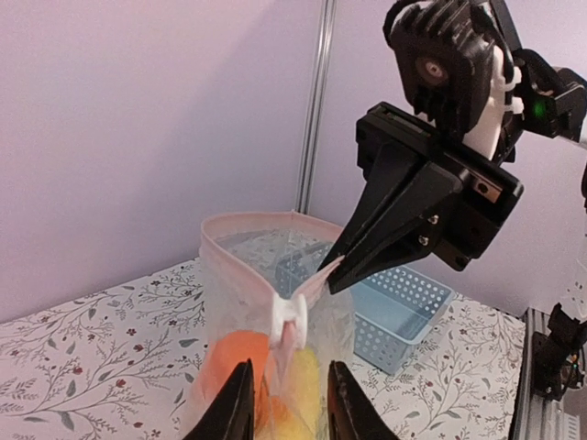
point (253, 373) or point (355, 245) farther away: point (355, 245)
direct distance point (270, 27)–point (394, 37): 67.3 cm
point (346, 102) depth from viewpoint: 82.9 cm
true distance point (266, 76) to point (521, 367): 85.3 cm
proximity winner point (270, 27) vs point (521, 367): point (521, 367)
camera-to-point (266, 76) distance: 70.2 cm
